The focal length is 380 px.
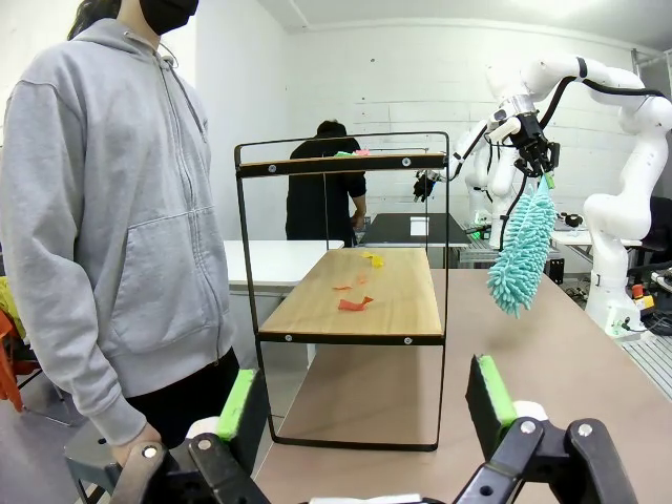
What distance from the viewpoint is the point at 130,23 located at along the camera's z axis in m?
0.473

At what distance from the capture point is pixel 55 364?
344mm

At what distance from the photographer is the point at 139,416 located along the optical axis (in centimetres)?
41.9

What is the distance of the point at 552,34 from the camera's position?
9.574 feet

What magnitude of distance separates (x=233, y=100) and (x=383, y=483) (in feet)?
8.035

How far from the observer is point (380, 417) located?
0.490 m

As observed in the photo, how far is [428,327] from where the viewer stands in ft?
1.287

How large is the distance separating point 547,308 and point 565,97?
338.8cm

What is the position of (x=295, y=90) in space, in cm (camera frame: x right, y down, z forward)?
(-40.8, -166.3, 353.2)

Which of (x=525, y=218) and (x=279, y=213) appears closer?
(x=525, y=218)

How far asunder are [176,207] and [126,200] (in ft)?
0.309

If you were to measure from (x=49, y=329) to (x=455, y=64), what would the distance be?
3778 mm

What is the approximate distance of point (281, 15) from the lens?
2990mm

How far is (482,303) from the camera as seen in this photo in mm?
862

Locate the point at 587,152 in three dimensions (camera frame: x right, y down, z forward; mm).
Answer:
(2565, -1076, 3202)

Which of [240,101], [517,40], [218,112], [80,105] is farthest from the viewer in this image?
[517,40]

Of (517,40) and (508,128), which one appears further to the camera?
(517,40)
